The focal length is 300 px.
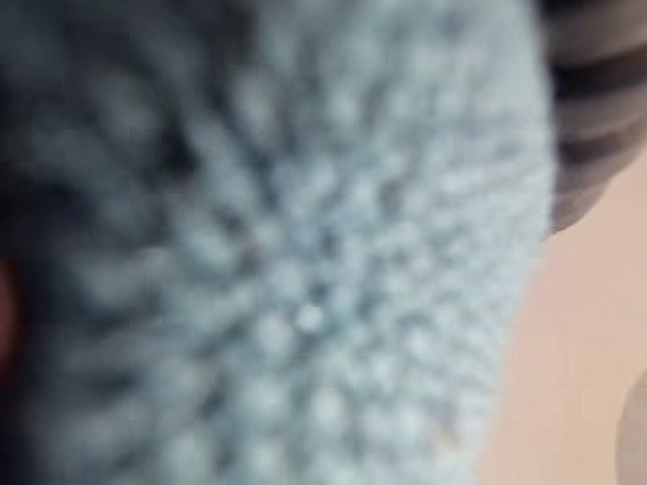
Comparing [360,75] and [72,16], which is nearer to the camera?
[72,16]

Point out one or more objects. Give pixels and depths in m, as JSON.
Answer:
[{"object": "blue cushion", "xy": [303, 253], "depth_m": 0.040}]

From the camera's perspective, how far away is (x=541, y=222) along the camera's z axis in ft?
0.278

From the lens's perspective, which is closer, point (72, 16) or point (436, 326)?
point (72, 16)

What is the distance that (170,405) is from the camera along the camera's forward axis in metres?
0.031

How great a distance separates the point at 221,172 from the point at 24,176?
21 mm

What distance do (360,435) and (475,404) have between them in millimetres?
48

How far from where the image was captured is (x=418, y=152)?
5.6 centimetres

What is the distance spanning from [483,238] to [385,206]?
34mm

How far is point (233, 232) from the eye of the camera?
0.150 feet

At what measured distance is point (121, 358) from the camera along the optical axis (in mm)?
39

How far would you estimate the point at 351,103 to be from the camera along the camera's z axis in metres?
0.049

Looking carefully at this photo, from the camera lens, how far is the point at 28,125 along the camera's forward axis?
0.034 m

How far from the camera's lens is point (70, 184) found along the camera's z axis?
0.119 ft

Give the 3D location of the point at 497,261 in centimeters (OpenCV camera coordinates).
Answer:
(4.3, 0.3, 8.0)

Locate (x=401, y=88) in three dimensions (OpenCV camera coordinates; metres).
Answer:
(0.012, -0.027, 0.051)

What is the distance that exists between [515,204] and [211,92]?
73 millimetres
